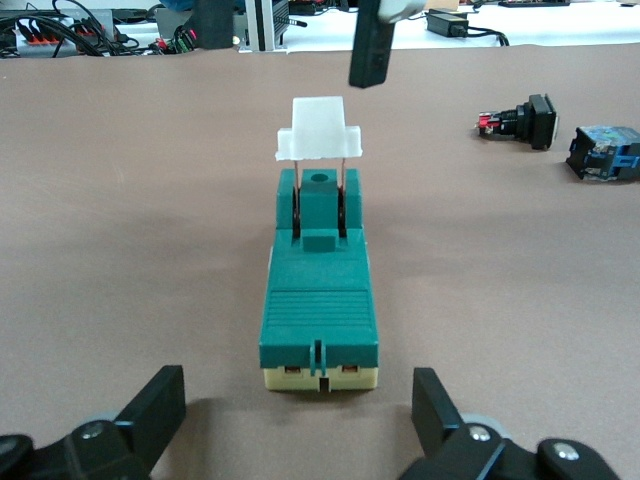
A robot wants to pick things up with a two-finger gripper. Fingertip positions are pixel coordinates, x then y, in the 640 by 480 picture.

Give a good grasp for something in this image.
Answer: [[251, 281], [390, 280]]

